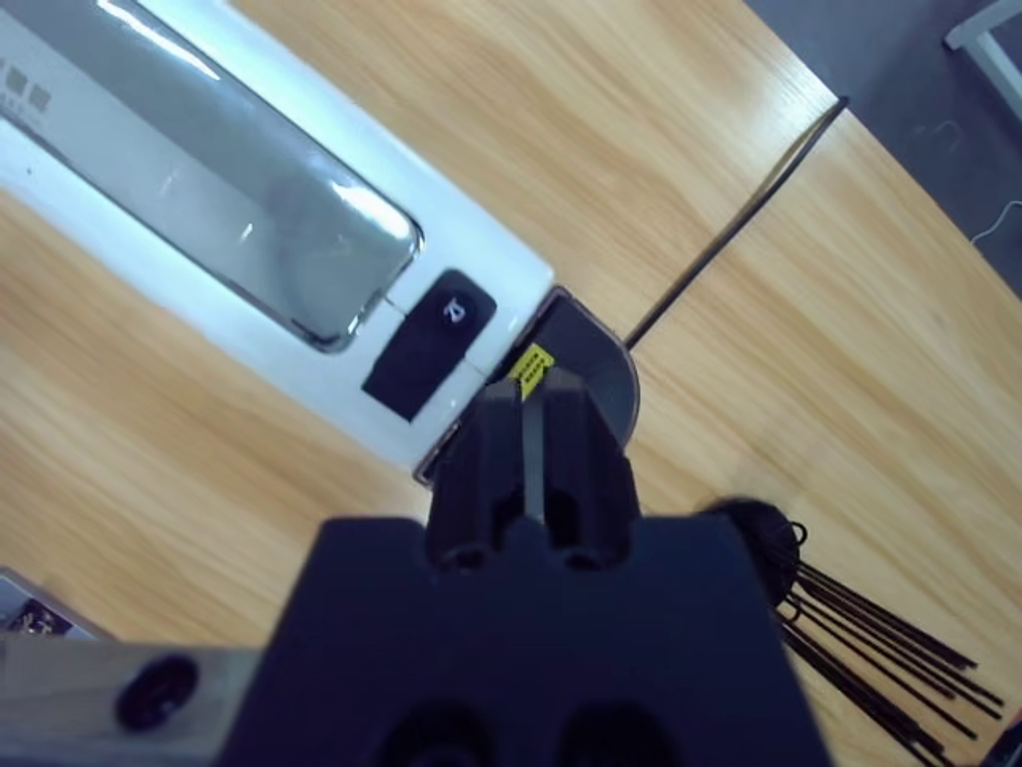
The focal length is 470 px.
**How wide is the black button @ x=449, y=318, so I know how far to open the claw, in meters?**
Approx. 0.020 meters.

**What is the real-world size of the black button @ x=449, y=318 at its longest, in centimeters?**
Approx. 4.7 centimeters.

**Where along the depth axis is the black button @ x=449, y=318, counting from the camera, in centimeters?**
Approx. 14.7 centimeters.

